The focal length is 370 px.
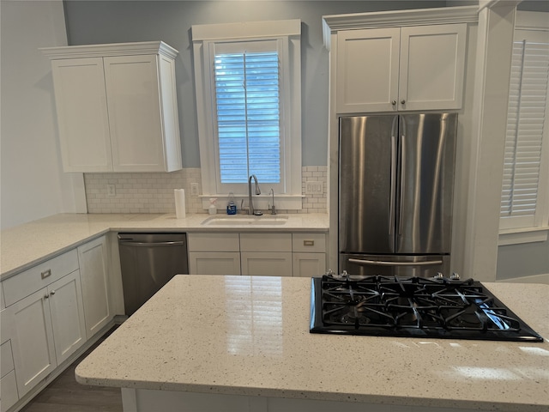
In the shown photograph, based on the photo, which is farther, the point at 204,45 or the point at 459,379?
the point at 204,45

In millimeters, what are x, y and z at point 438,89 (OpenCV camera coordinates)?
(1158, -819, 2641)

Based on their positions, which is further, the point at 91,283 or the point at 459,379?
the point at 91,283

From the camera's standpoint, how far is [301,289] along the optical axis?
1.63 metres

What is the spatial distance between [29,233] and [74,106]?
1.12 metres

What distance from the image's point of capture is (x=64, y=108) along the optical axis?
3213 millimetres

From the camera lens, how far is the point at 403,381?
3.26 feet

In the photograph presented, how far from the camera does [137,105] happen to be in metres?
3.14

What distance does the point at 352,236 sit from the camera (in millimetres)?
2795

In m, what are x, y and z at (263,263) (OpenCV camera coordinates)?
(-0.09, 0.46, 3.01)

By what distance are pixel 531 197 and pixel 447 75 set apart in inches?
67.1

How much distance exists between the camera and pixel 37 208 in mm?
3482

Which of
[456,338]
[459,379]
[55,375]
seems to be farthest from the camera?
[55,375]

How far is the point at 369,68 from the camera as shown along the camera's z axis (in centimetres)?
265

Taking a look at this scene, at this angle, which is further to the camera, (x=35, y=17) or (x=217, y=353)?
(x=35, y=17)

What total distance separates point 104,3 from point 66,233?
83.3 inches

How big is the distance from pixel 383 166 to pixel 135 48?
7.15ft

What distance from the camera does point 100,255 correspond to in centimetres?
296

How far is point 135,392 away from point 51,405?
165cm

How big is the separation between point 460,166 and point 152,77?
8.21 ft

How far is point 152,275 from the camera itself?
3078mm

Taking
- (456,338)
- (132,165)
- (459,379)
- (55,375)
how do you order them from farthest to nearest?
1. (132,165)
2. (55,375)
3. (456,338)
4. (459,379)

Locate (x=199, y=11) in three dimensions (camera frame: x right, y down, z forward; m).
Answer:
(-0.67, -1.73, 3.34)
